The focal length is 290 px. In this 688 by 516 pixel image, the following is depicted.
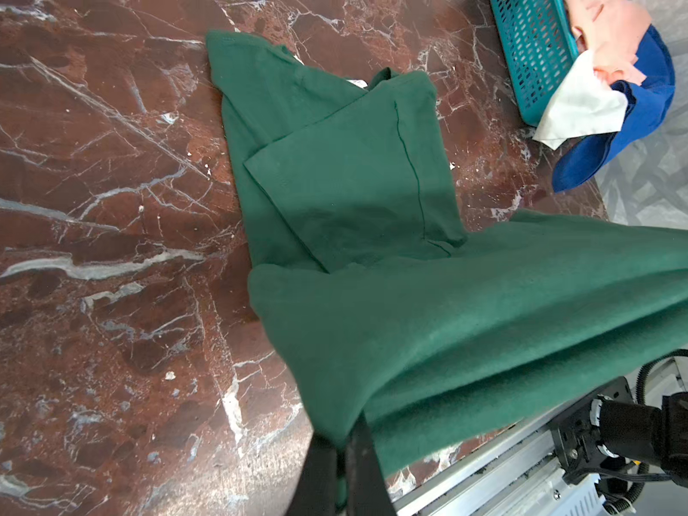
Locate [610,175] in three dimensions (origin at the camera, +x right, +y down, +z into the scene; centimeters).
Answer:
(55.4, -16.0, 60.7)

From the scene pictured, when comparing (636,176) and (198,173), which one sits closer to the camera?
(198,173)

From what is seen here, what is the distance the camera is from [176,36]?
0.262 meters

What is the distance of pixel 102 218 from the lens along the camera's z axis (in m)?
0.210

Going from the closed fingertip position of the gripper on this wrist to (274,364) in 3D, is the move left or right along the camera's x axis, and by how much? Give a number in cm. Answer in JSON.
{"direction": "left", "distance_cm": 5.6}

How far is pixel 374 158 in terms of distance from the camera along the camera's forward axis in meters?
0.319

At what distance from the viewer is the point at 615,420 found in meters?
0.371

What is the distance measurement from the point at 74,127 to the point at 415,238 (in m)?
0.307

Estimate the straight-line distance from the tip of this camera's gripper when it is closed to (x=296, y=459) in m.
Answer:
0.177

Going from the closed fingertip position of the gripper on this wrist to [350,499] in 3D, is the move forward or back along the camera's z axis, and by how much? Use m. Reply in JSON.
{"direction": "back", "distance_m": 0.035}

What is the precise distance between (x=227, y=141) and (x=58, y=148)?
0.382 feet

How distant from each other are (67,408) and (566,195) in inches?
27.00

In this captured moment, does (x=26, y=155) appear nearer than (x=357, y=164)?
Yes

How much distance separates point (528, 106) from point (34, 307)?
2.103 ft

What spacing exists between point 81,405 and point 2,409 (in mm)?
37

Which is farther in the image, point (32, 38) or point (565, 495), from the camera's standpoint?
point (565, 495)

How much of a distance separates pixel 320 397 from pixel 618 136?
550mm

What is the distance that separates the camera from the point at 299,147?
28.0 centimetres

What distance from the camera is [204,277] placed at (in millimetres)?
232

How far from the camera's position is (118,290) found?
0.675 ft

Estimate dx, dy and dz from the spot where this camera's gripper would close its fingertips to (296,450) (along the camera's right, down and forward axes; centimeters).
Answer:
(-3.7, 9.6, 14.1)

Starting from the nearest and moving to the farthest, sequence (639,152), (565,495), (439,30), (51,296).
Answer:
1. (51,296)
2. (565,495)
3. (439,30)
4. (639,152)

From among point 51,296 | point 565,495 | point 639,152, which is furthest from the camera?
point 639,152

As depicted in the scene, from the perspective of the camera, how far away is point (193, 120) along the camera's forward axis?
0.832ft

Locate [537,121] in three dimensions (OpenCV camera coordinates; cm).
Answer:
(32.0, -21.2, 48.2)

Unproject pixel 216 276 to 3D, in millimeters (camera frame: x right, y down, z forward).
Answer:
(-104, 14, 236)

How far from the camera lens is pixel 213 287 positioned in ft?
0.767
